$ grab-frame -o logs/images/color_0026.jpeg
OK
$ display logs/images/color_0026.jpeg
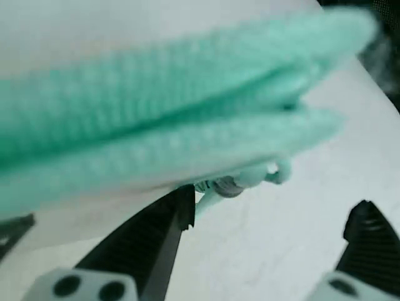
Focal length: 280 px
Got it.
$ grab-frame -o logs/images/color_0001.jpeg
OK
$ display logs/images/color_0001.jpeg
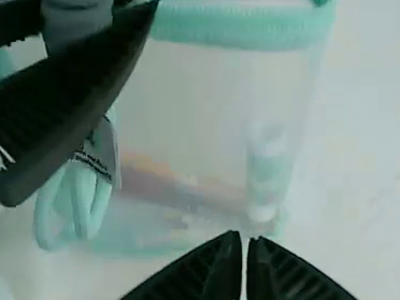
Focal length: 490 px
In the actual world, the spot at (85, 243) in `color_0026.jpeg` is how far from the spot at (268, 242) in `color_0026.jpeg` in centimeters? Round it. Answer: 15 cm
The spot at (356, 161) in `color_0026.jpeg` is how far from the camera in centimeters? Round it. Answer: 31 cm
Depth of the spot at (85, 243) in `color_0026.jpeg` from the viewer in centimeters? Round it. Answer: 21 cm
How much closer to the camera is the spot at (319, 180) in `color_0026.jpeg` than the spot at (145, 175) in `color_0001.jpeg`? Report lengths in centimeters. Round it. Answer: 6 cm
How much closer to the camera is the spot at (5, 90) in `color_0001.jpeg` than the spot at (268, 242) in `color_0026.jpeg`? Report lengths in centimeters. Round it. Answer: 12 cm
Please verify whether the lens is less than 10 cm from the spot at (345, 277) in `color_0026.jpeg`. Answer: yep
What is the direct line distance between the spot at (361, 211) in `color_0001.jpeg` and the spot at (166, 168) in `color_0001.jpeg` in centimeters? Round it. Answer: 14 cm
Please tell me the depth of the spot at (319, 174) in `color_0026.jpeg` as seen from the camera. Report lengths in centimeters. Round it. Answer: 29 cm
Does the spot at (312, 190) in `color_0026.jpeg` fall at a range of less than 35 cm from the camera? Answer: yep
